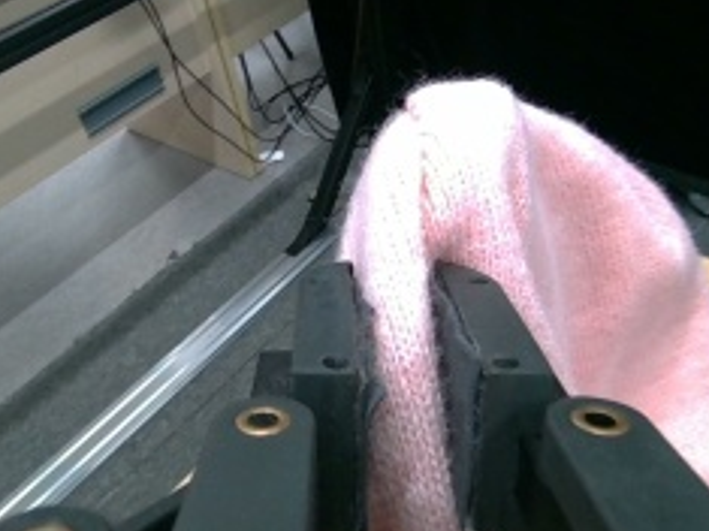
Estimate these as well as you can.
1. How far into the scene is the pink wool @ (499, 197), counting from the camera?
about 0.10 m
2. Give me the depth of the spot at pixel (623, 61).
about 1.35 m
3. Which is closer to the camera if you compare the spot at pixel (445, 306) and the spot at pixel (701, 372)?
the spot at pixel (445, 306)
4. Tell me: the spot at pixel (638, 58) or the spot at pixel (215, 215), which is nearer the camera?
the spot at pixel (638, 58)
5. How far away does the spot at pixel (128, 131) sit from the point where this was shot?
about 2.00 m
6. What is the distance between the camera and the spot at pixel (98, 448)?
about 1.19 m
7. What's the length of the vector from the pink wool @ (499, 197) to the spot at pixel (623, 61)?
about 1.41 m
